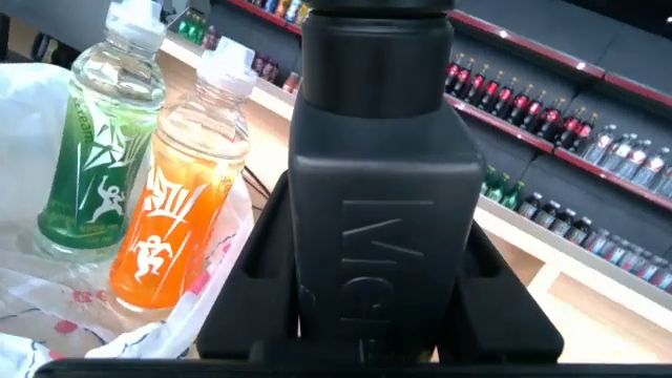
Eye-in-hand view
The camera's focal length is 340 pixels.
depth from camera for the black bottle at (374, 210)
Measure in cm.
6.1 cm

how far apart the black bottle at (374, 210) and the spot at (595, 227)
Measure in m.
2.080 m

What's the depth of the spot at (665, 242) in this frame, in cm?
159.7 cm

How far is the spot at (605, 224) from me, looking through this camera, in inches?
65.5 in

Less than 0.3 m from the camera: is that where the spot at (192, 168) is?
yes

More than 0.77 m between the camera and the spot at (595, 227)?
yes

